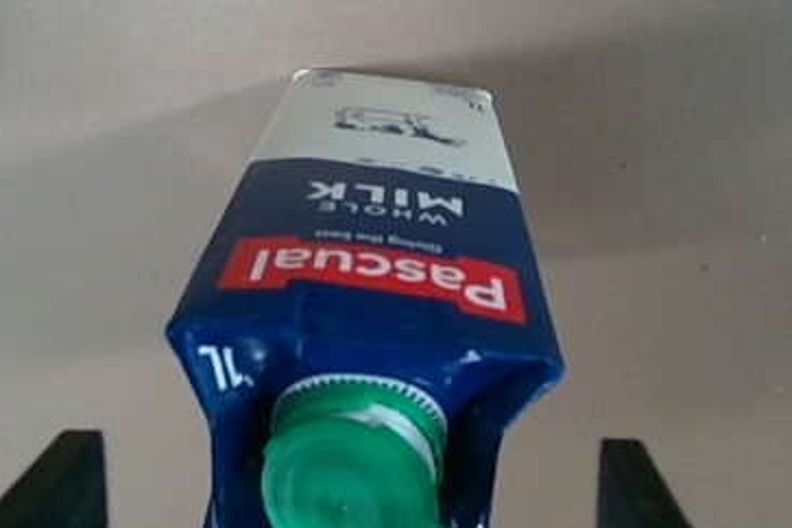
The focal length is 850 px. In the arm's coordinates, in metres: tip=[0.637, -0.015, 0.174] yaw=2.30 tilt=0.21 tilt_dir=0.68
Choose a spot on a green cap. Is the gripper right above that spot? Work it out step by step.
Green cap: at (354, 505)
Going straight down, the gripper lands at: (353, 486)
Error right in the picture ≈ 0.003 m
Error up in the picture ≈ 0.016 m, after correcting for the viewing angle (in raw pixels, the point is below the landing spot)
Picture right, in the arm's axes = (cos(yaw), sin(yaw)) = (cos(2.30), sin(2.30)) = (-0.666, 0.746)
Picture up, in the arm's axes = (-sin(yaw), cos(yaw)) = (-0.746, -0.666)
Move = error right × picture right + error up × picture up = 0.003 × (-0.666, 0.746) + 0.016 × (-0.746, -0.666) = (-0.014, -0.008) m
Goal = tip + move = (0.637, -0.015) + (-0.014, -0.008) = (0.623, -0.023) m
Length of the move = √((-0.014)² + (-0.008)²) = 0.016 m
Lined up (within 0.02 m)? 0.016 < 0.02, so yes
